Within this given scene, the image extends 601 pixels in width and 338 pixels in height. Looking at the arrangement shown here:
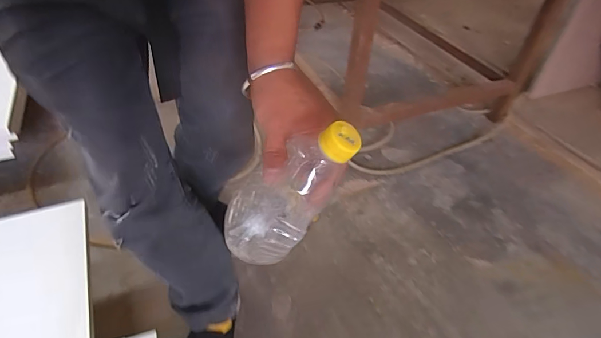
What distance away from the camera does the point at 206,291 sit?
2.131 ft

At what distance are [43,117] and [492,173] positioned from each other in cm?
133.5

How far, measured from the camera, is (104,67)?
469 mm

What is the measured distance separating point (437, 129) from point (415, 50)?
494 millimetres

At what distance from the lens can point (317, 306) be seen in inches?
32.34

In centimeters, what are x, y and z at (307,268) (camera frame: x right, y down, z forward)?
(1.6, 23.4, 88.5)

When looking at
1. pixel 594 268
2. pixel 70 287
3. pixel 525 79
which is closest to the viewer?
pixel 70 287

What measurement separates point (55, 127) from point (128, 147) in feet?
2.51

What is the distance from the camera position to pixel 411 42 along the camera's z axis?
5.484ft

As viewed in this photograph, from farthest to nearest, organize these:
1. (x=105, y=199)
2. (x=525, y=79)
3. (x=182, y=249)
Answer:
(x=525, y=79) → (x=182, y=249) → (x=105, y=199)

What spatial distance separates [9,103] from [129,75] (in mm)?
680

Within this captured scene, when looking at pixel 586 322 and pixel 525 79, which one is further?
pixel 525 79

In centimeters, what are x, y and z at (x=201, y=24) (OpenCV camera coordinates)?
(-13.3, -19.4, 50.3)

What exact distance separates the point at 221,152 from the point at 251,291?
358mm

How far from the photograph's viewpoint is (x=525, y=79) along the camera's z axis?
1277 mm

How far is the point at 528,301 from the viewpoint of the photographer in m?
0.85

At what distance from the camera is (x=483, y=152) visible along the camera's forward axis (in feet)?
4.10

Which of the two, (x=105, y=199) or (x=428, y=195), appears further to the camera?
(x=428, y=195)

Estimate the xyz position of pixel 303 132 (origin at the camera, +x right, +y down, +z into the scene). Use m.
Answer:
(0.003, -0.037, 0.373)

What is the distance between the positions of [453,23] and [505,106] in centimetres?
78.7

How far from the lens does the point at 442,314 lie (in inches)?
31.92

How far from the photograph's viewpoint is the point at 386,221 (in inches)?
39.20

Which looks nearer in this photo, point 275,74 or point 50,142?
point 275,74
